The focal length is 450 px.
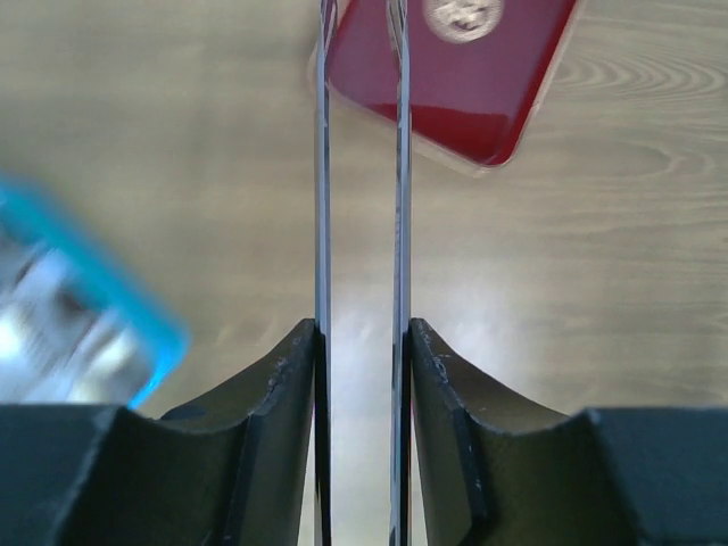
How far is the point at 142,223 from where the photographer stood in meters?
0.340

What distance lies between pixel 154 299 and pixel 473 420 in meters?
0.333

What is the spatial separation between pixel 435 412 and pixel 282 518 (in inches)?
1.46

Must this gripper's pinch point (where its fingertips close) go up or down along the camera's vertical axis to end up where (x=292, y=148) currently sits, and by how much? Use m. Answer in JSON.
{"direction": "up", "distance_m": 0.118}

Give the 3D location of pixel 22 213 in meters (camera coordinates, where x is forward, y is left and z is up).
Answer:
(0.321, 0.253, 0.046)

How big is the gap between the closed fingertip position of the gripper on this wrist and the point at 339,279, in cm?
21.2

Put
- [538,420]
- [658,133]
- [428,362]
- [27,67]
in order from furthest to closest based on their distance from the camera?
[658,133] → [27,67] → [428,362] → [538,420]

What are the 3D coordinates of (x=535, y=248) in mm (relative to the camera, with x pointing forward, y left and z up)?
(375, -141, 24)

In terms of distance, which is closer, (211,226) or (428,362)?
(428,362)

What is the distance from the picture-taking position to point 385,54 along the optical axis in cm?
34.5

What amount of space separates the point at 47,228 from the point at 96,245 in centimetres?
3.4

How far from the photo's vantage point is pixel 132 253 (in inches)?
13.43

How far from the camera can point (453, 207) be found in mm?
364

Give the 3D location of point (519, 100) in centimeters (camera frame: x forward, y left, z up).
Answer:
(35.8, -12.3, 14.3)

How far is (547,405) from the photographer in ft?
1.279

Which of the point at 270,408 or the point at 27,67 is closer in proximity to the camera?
the point at 270,408

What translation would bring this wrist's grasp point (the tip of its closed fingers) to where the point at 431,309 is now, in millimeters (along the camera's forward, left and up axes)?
(221, -55, -10)

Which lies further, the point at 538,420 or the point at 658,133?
the point at 658,133

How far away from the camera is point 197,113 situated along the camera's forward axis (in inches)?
13.24

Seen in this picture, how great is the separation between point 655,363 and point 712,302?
76 mm

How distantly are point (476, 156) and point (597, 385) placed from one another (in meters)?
0.229

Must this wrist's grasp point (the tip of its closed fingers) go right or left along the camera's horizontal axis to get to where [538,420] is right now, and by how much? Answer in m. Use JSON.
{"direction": "right", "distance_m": 0.028}

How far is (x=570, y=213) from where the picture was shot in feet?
1.230

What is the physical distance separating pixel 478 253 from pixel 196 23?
28.2cm

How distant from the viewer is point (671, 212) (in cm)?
38.5

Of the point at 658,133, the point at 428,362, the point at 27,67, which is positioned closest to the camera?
the point at 428,362

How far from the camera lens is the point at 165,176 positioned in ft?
1.111
